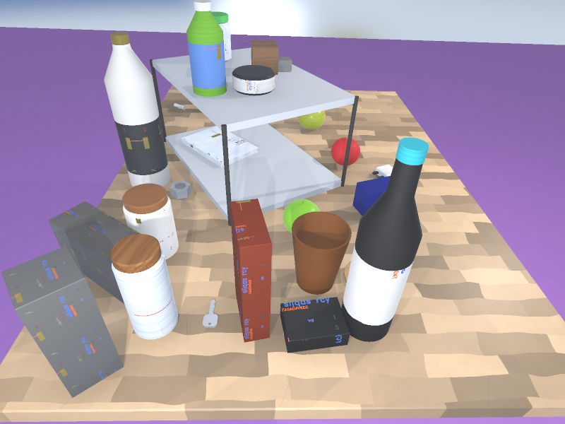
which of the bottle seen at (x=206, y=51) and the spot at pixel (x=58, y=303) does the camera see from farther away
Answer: The bottle seen at (x=206, y=51).
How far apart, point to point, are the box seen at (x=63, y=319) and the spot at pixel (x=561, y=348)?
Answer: Roughly 66.6 centimetres.
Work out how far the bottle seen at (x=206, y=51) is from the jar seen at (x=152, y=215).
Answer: Roughly 30.5 centimetres.
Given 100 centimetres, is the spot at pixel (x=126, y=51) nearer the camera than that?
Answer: Yes.
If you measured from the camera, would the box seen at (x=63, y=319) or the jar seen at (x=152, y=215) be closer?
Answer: The box.
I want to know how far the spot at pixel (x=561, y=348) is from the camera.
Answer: Roughly 54.1 centimetres.
